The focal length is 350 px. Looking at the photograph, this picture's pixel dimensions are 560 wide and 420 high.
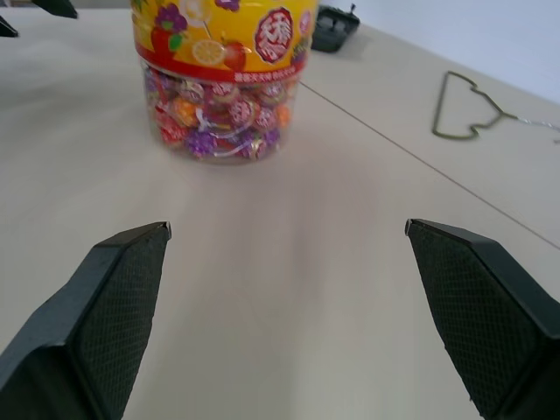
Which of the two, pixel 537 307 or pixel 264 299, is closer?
pixel 537 307

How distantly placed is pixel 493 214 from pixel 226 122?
0.23 meters

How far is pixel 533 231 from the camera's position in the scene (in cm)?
27.4

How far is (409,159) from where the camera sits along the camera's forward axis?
0.32m

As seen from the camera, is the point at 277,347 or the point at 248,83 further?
the point at 248,83

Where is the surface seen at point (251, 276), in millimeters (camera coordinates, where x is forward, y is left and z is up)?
(195, 13, -39)

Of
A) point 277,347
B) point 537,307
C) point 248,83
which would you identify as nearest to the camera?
point 537,307

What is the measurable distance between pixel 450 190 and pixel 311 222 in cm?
14.2

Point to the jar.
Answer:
(222, 79)

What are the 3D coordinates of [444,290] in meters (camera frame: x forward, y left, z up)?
(0.082, -0.041, -0.020)

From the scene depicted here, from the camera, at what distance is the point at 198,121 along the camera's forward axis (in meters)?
0.25

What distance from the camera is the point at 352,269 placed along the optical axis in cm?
21.0

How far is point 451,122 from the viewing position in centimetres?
40.4

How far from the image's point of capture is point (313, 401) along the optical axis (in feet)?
0.50

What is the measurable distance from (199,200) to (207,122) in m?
0.06

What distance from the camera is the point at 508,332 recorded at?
0.201 feet

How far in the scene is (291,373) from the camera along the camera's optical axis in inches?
6.29
